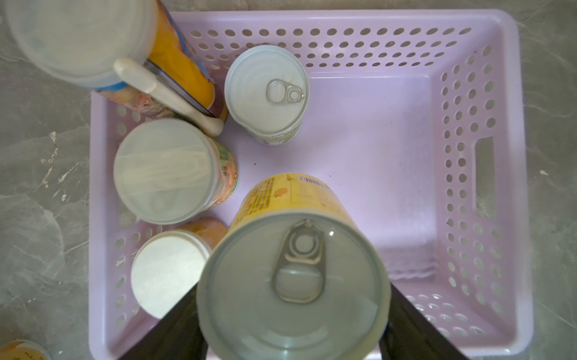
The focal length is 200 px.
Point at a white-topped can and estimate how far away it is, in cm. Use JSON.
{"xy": [267, 80], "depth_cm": 17.8}
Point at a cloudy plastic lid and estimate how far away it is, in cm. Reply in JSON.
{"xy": [73, 36], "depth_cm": 9.3}
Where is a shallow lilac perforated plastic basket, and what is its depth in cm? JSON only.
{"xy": [415, 104], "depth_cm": 24.1}
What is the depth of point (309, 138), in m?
0.24
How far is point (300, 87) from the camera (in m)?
0.18
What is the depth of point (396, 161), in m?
0.24
